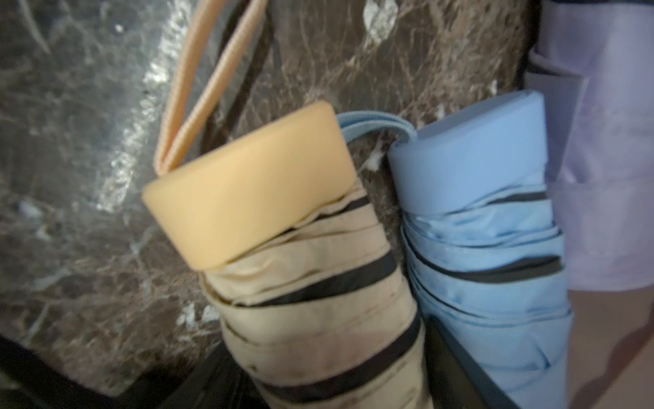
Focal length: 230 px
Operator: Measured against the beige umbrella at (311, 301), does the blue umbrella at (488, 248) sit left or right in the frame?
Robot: right
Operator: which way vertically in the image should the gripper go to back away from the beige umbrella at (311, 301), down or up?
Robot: down
